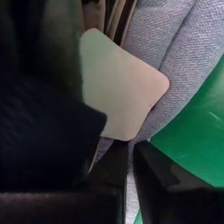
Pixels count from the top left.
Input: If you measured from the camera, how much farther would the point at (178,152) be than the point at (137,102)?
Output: 1 in
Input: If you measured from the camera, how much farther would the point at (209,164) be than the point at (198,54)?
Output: 1 in
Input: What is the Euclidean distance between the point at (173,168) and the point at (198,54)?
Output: 2 in
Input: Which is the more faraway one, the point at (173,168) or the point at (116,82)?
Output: the point at (116,82)
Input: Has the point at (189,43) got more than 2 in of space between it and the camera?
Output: yes
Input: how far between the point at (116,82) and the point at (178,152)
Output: 2 in
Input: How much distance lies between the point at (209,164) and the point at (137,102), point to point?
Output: 2 in
